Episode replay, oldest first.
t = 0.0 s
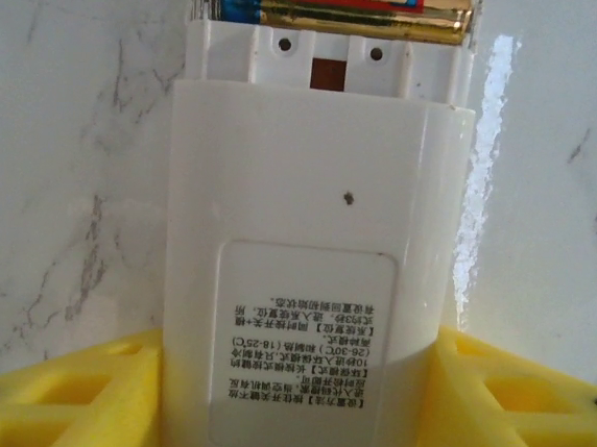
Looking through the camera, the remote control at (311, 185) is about 6 cm away.
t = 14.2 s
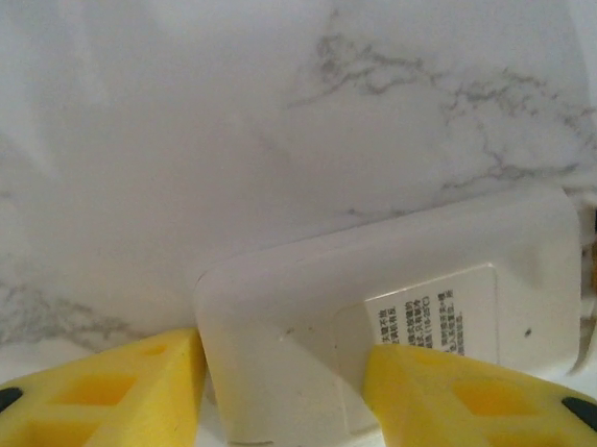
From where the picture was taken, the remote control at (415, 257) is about 9 cm away.
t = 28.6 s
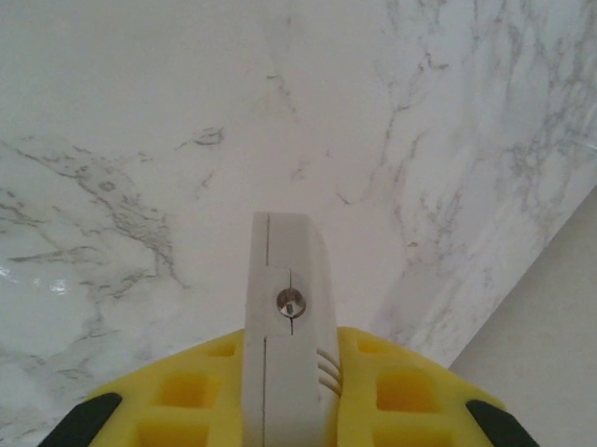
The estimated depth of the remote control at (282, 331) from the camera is 7 cm.
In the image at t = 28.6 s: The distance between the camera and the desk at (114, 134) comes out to 14 cm.
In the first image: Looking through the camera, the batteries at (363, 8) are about 6 cm away.
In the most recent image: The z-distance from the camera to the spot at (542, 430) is 64 cm.
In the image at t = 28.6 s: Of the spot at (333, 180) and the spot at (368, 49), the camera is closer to the spot at (368, 49).
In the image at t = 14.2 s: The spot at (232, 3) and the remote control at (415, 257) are 7 cm apart.
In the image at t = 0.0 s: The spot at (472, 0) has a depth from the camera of 7 cm.
